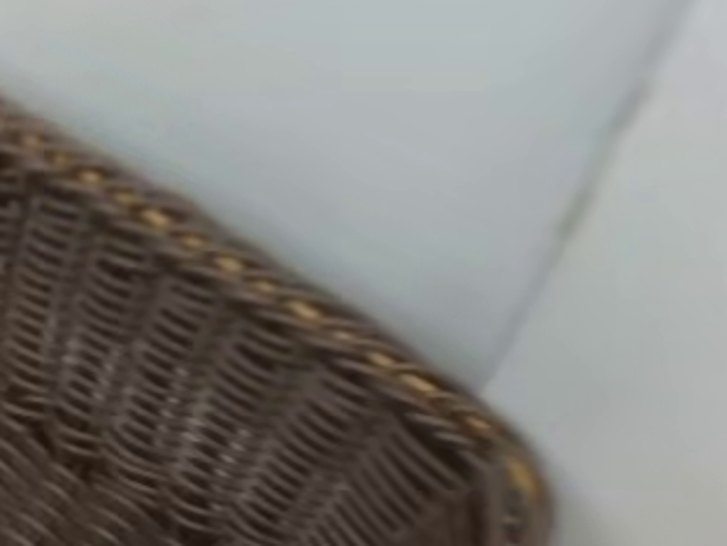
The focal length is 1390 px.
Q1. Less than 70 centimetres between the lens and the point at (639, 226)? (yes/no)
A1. Yes

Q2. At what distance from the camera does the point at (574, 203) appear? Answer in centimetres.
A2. The depth is 32.8 centimetres.

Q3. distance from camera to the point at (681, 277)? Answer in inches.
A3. It's roughly 12.1 inches from the lens.

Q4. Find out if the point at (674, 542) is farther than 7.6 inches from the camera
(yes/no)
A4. Yes

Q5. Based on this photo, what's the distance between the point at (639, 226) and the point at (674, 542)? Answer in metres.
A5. Approximately 0.105 metres.

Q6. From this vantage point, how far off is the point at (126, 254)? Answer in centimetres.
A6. Looks like 37.7 centimetres.

